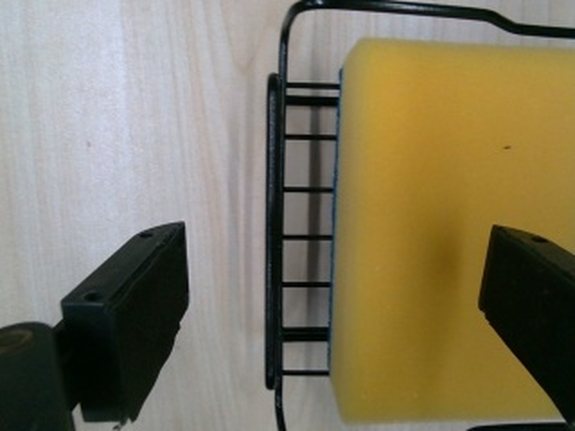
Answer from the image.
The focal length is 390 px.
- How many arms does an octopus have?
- An octopus has eight arms.
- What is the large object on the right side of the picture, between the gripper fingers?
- A yellow sponge.
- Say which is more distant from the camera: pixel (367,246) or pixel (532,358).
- pixel (367,246)
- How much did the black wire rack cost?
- The photo doesn't show what the rack cost, so I can't tell.
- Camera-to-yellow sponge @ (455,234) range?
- roughly 4.2in
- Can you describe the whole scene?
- A yellow sponge sits in a black wire rack on a pale wood-grain surface. Two black gripper fingers reach in from the left and right, with one beside the rack and the other over the sponge.
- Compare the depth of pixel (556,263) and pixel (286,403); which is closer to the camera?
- pixel (556,263)
